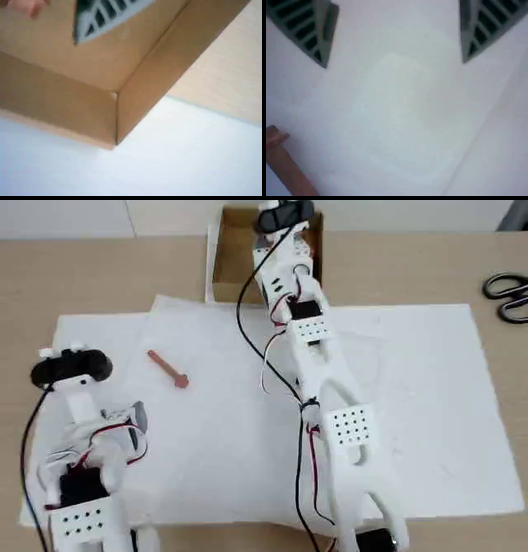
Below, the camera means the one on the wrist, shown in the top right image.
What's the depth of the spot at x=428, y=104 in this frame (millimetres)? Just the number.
188

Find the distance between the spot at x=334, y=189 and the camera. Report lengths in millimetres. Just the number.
171

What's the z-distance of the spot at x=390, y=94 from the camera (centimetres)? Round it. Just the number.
19

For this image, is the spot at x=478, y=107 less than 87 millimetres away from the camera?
Nope.

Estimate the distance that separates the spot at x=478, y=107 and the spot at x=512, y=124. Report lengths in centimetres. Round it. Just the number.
4

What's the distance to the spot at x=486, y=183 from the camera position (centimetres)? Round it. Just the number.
18

